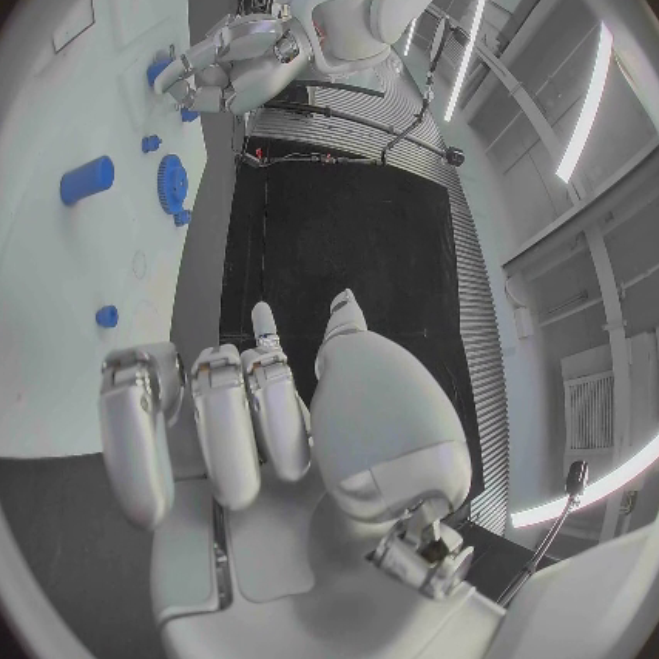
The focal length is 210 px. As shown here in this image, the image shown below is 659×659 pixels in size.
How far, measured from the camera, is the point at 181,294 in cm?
27.5

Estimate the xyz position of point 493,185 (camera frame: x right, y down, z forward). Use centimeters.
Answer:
(209.0, -145.3, 192.2)

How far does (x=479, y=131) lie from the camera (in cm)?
207.8

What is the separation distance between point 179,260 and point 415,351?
1129 mm

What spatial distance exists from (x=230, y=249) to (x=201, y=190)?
0.55 meters

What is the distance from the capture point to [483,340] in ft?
4.53

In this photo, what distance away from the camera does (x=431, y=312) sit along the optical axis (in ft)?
3.86

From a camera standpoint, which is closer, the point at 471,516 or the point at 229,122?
the point at 229,122

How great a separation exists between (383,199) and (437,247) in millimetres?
451

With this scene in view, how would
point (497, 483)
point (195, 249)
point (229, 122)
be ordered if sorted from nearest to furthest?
1. point (195, 249)
2. point (229, 122)
3. point (497, 483)

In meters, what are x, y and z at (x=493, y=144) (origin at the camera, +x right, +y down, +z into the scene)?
(2.297, -2.062, 1.921)

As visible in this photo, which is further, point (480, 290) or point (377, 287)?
point (480, 290)

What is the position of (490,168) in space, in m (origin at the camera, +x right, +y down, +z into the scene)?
(2.192, -1.738, 2.005)

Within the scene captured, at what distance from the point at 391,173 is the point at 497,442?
188.2cm

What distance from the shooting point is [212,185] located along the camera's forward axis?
1.218 feet

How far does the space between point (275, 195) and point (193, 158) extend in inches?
28.22

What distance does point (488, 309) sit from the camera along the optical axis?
145.0 centimetres

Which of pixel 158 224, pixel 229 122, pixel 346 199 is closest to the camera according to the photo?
pixel 158 224

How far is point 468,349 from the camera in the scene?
130.7 centimetres

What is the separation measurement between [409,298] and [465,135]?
2.57 metres

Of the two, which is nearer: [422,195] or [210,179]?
[210,179]

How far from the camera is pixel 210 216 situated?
15.20 inches

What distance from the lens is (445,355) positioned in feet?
3.94
